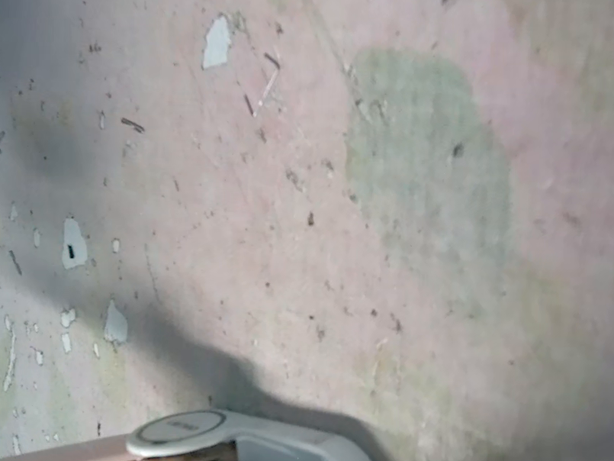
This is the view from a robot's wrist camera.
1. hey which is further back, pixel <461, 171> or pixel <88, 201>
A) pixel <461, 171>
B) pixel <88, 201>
B
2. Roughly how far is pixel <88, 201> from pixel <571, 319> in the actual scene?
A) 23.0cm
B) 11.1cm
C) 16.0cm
C
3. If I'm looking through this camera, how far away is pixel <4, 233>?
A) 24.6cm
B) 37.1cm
A
